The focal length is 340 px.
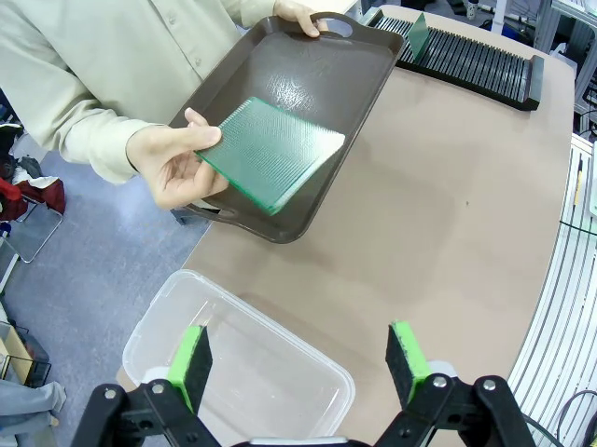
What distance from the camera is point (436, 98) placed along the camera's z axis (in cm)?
64.8

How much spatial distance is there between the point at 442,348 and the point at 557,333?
31.9 cm

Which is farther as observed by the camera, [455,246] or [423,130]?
[423,130]

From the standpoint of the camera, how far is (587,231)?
578 millimetres

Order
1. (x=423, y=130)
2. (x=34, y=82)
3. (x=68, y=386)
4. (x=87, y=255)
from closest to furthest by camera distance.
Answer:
(x=34, y=82), (x=423, y=130), (x=68, y=386), (x=87, y=255)

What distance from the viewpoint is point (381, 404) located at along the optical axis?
1.474 feet

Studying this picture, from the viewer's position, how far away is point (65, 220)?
1940mm

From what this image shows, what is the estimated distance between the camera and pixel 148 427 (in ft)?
0.282

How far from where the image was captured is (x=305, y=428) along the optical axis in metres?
0.459

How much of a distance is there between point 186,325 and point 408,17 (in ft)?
3.040

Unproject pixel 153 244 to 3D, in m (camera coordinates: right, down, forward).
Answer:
(-0.774, 0.086, 1.689)

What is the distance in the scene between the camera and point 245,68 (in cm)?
54.7

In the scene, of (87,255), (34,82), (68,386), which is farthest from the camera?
(87,255)

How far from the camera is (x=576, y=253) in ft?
1.861

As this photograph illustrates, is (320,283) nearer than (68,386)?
Yes

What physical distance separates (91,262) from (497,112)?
2.055m

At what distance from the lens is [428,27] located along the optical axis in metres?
0.722

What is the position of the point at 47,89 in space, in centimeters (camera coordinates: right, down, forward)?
(-40.2, -22.2, 39.9)

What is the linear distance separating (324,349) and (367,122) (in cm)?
44.6

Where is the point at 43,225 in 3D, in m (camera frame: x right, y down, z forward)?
(-1.881, -0.018, 1.987)

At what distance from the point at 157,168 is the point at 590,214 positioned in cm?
88.5

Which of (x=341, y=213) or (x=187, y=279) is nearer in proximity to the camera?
(x=187, y=279)

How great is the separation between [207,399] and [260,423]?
10.1cm
